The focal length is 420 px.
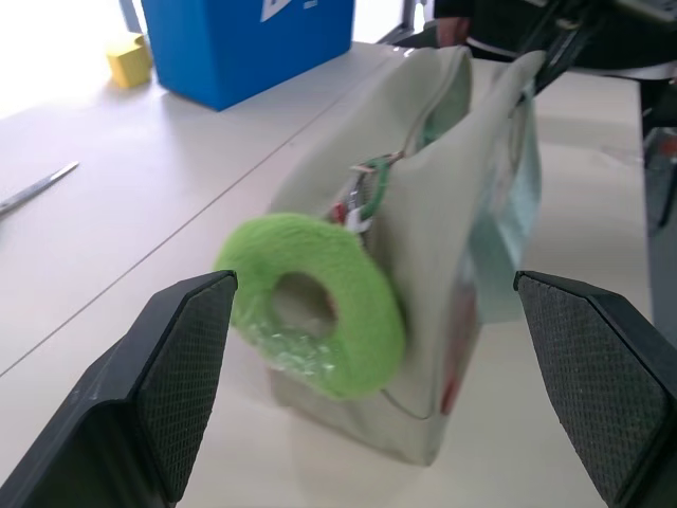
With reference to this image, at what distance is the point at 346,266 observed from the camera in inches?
5.57

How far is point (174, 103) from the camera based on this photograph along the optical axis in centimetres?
58.1

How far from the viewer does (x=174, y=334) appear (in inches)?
2.66

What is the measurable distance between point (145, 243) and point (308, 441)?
0.23m

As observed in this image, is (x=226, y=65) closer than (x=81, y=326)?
No

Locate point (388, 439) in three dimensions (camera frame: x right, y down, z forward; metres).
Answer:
(0.025, 0.094, 0.215)

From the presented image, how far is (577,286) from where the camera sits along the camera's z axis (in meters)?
0.08

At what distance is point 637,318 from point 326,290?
99 mm

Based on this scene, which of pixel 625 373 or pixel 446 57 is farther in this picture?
pixel 446 57

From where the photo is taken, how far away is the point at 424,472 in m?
0.22

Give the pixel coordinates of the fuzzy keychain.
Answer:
(317, 307)

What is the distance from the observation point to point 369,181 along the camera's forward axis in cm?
15.7

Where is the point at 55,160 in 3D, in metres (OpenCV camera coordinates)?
(-0.326, -0.112, 0.467)

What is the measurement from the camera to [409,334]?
16.2cm

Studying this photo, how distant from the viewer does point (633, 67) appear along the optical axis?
71.0 cm

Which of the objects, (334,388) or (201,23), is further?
(201,23)

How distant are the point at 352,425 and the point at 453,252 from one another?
4.99 inches
